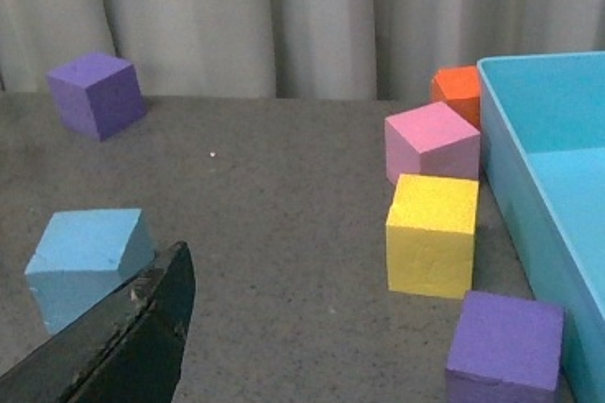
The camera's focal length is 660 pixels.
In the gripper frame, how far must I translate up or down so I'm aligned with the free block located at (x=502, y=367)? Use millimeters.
down: 216
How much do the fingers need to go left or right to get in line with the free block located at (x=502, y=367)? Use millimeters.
right: 47
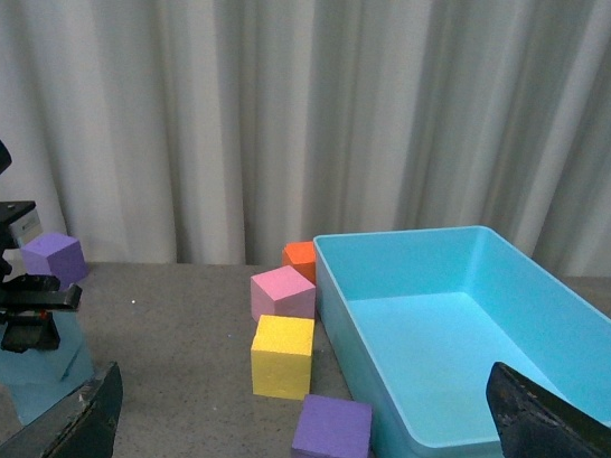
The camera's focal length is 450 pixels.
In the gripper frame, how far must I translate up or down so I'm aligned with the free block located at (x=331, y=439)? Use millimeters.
down: 214
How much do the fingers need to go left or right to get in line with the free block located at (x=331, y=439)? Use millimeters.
right: 48
